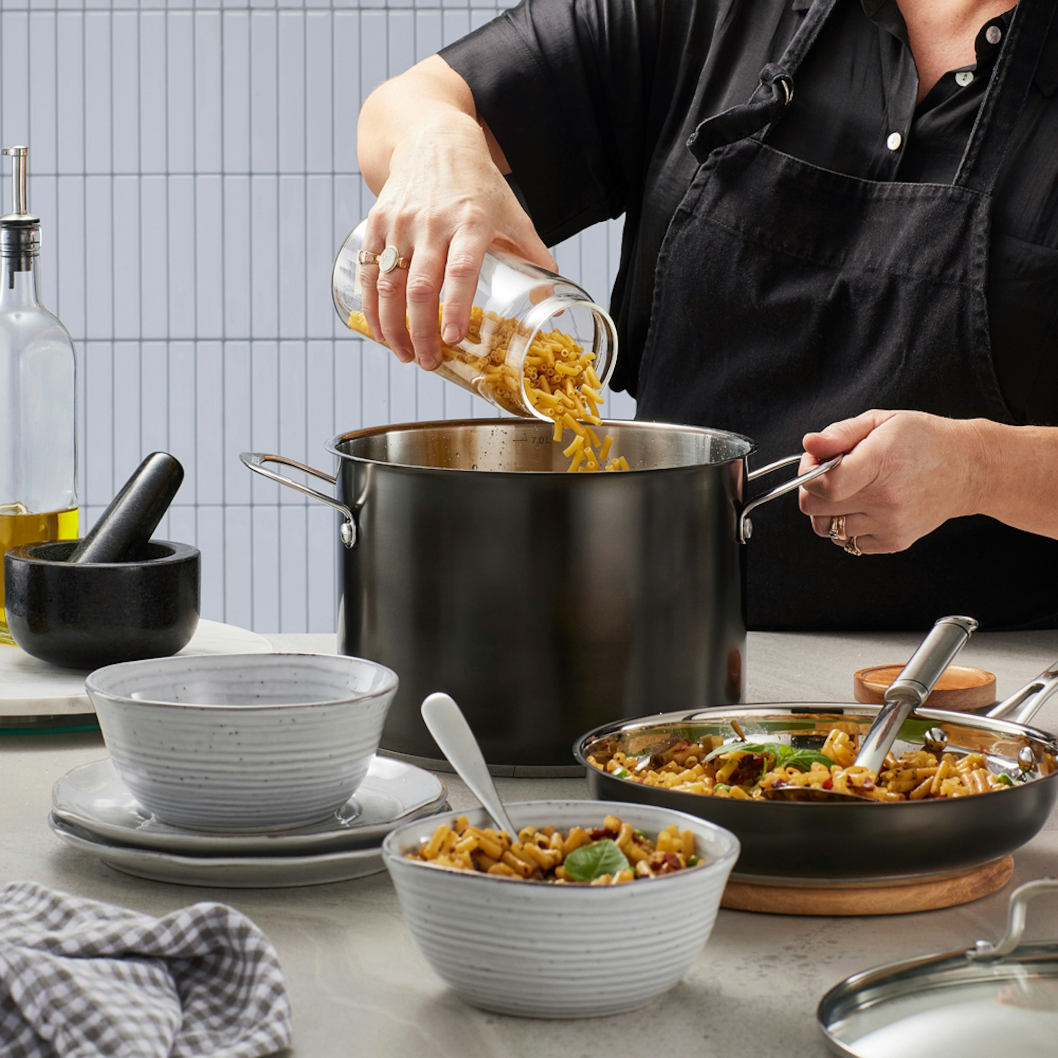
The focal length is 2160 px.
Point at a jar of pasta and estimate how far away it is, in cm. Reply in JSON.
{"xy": [513, 337], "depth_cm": 148.8}
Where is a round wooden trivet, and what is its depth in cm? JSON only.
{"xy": [868, 894], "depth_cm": 114.8}
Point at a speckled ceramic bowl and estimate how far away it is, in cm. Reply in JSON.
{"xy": [559, 921], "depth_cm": 98.6}
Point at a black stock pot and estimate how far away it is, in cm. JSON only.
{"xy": [543, 575], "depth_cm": 131.6}
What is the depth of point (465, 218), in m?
1.519
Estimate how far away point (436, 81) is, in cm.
194.9
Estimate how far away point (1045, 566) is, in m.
1.928
